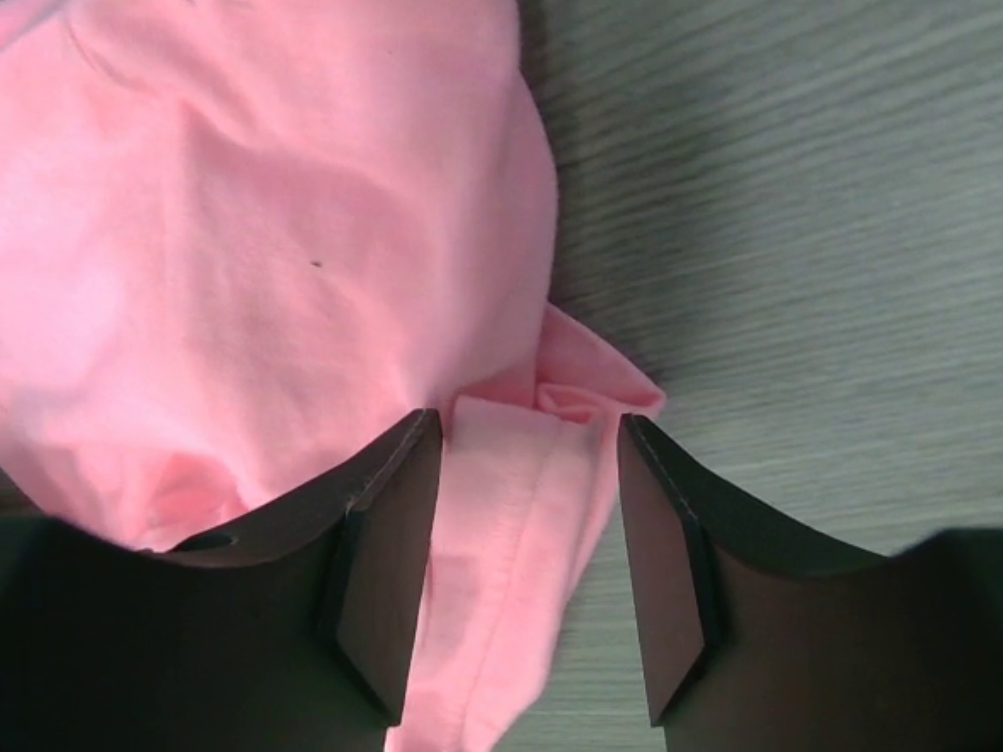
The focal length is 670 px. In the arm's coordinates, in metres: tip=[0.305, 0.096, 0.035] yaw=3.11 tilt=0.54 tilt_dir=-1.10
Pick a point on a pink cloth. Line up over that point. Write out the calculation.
Pink cloth: at (271, 174)
Spot straight below the gripper: (536, 408)
Offset right in the image ≈ -0.056 m
Offset up in the image ≈ 0.053 m
Image right, in the arm's axes = (cos(yaw), sin(yaw)) = (cos(3.11), sin(3.11)) = (-1.000, 0.032)
Image up, in the arm's axes = (-sin(yaw), cos(yaw)) = (-0.032, -1.000)
Move = offset right × image right + offset up × image up = -0.056 × (-1.000, 0.032) + 0.053 × (-0.032, -1.000) = (0.054, -0.055) m
New position = tip + move = (0.305, 0.096) + (0.054, -0.055) = (0.359, 0.041) m
Distance to move = √(0.054² + (-0.055)²) = 0.077 m
Lined up to begin with (within 0.02 m)? 0.077 ≥ 0.02, so no
